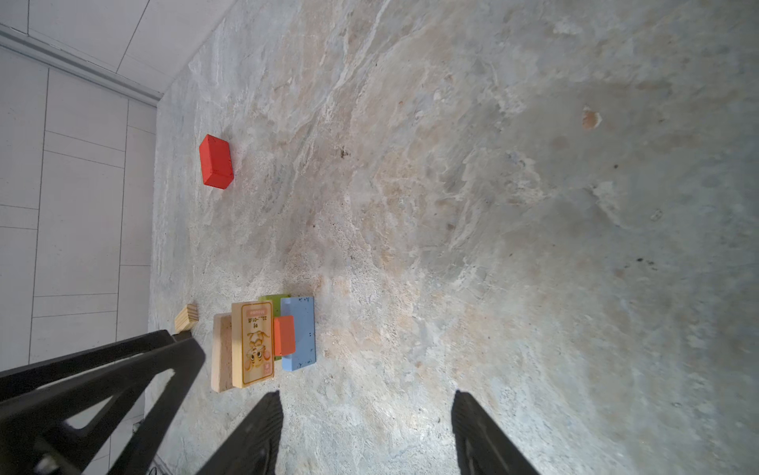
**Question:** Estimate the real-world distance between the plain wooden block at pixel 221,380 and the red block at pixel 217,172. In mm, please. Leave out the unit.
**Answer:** 258

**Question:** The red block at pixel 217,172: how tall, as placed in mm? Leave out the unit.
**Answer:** 30

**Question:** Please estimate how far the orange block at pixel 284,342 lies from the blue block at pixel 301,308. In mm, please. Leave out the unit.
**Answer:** 34

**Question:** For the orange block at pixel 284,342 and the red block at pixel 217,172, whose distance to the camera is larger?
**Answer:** red block

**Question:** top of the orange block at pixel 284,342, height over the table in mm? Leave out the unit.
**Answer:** 44

